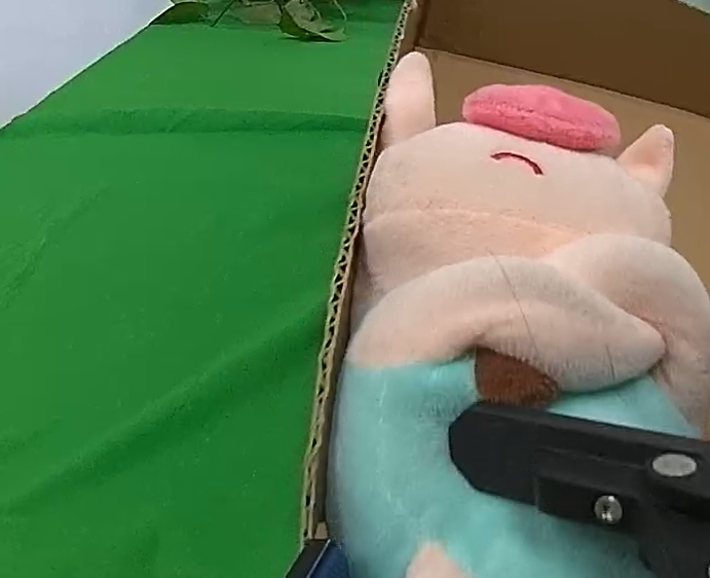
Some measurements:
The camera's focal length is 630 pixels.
(1) I want to know how far point (257, 403) is from the camera. (Unit: m) Round it. Leave out the unit.
Solution: 0.26
(2) Is point (291, 337) out past 0.14 m from the camera? Write 1 for yes and 0 for no.
Solution: 1
(3) depth of point (129, 481)
(Unit: m) Round it. Leave out the unit.
Solution: 0.23
(4) What's the distance to point (38, 304) from the camera position (m)? Round it. Leave out the unit.
Solution: 0.31
